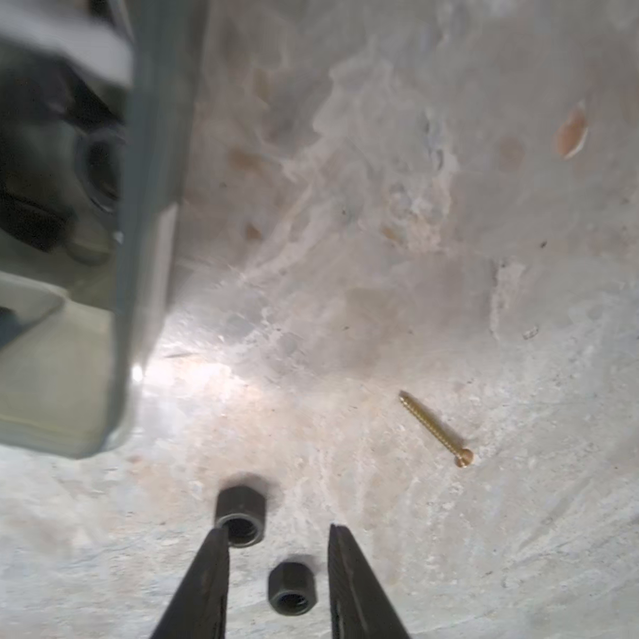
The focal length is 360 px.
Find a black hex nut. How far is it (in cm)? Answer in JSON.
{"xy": [290, 582], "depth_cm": 16.4}
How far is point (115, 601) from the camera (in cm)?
18.2
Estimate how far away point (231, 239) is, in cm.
10.4
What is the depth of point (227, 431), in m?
0.135
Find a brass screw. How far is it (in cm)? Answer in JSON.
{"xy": [464, 456], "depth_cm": 13.6}
